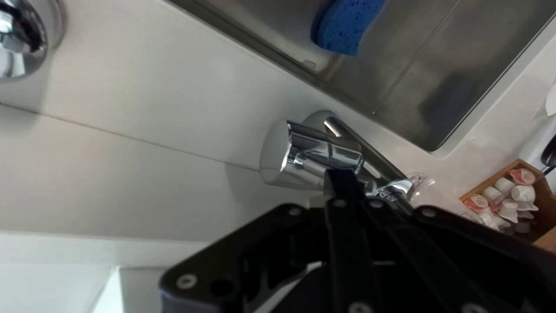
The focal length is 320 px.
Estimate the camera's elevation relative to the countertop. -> 0.219 m
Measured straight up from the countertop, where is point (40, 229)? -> 0.095 m
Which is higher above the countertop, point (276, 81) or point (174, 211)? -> Point (174, 211)
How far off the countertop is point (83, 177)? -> 0.055 m
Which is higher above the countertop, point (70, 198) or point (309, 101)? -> Point (70, 198)
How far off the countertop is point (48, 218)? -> 0.088 m
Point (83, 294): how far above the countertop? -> 0.094 m
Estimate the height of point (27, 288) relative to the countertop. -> 0.094 m
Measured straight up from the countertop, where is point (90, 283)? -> 0.095 m
